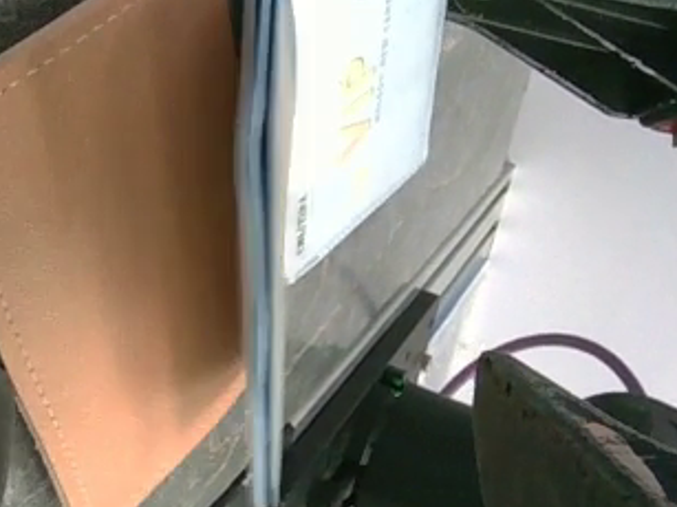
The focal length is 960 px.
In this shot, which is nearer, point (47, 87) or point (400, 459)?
point (47, 87)

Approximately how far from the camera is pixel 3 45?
4.86 inches

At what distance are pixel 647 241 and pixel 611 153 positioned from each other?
0.065m

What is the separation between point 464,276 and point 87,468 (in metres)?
0.460

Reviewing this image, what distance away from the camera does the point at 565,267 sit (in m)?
0.685

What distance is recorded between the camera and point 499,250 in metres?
0.699

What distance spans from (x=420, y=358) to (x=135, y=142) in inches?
13.83

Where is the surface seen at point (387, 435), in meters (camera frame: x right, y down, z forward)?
(0.019, 0.073, 0.388)

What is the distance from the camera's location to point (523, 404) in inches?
4.83

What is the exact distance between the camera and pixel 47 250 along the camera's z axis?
5.64 inches

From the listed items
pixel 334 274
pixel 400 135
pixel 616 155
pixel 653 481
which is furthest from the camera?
pixel 616 155

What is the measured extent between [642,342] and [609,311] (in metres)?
0.031

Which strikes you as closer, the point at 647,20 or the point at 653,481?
the point at 653,481

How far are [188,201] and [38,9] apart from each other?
0.055 m

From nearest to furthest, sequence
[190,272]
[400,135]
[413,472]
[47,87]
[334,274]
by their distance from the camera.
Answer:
[47,87]
[190,272]
[400,135]
[334,274]
[413,472]

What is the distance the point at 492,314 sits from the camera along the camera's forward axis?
2.357ft

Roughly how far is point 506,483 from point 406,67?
0.114 meters

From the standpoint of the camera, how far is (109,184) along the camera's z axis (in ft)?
0.498

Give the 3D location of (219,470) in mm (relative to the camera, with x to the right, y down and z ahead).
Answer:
(-35, 63, 272)

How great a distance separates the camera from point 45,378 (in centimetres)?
15.2

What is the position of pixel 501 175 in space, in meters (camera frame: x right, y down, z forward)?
(0.105, -0.051, 0.640)

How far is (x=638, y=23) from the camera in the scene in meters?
0.240
